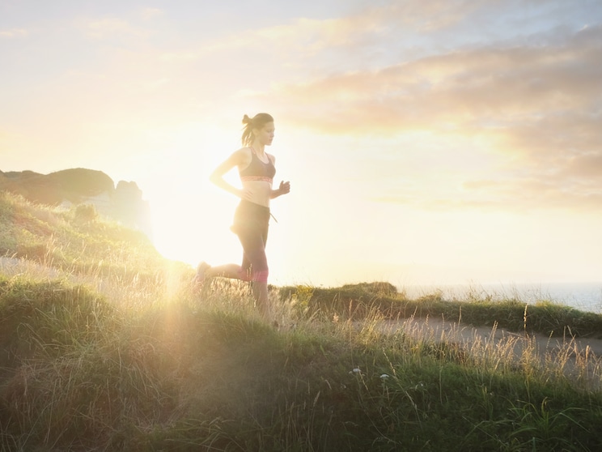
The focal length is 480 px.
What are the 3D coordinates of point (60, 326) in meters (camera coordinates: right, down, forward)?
(-3.05, 1.28, 5.88)

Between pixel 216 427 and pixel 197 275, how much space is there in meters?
3.17

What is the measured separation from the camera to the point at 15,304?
6.22 m

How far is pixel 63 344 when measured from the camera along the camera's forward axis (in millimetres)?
5635

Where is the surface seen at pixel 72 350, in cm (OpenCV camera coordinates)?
(-271, 147, 550)

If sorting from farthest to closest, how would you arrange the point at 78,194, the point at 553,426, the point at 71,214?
the point at 78,194 > the point at 71,214 > the point at 553,426

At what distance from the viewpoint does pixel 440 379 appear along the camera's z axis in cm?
464

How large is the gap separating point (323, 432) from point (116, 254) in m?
19.0

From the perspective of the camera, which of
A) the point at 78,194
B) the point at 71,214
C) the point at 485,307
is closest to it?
the point at 485,307

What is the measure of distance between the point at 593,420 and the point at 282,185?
4.24 m

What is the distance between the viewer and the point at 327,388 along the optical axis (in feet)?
15.6

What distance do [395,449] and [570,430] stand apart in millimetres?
1369

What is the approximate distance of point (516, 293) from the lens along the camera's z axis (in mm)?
12653

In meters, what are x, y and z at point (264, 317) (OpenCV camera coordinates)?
(-0.48, 1.18, 6.14)

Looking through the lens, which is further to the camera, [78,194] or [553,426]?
[78,194]

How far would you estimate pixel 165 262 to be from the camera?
22513 mm

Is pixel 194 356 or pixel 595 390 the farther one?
pixel 194 356

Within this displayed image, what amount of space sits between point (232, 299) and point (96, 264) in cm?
1013

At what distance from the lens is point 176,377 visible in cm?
518

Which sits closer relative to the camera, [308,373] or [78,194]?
[308,373]

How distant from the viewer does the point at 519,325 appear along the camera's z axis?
11.2 meters

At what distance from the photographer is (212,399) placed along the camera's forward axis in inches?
186

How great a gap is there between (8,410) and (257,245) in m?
3.42
